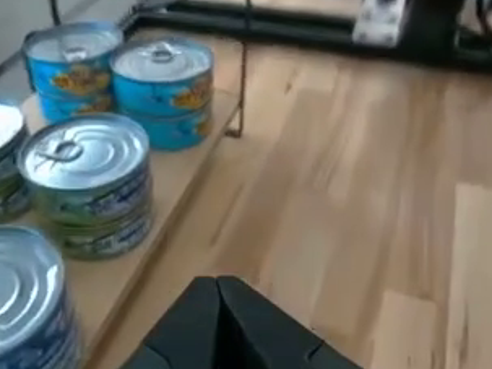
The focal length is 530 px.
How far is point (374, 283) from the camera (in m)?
0.39
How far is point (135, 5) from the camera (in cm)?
73.8
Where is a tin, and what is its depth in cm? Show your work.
Position in the image: (159, 67)
Endpoints: (114, 77), (211, 77)
Apparent size = 211 - 114 = 97 px
Real size ~ 7.7 cm
Depth = focal length * real size / apparent size = 530 * 7.7 / 97 = 42.1 cm
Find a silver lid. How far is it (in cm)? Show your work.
Position in the image: (88, 150)
Endpoints: (18, 162), (148, 143)
Apparent size = sqrt((148 - 18)**2 + (162 - 143)**2) = 131 px
Real size ~ 8.6 cm
Depth = focal length * real size / apparent size = 530 * 8.6 / 131 = 34.8 cm
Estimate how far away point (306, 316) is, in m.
0.37
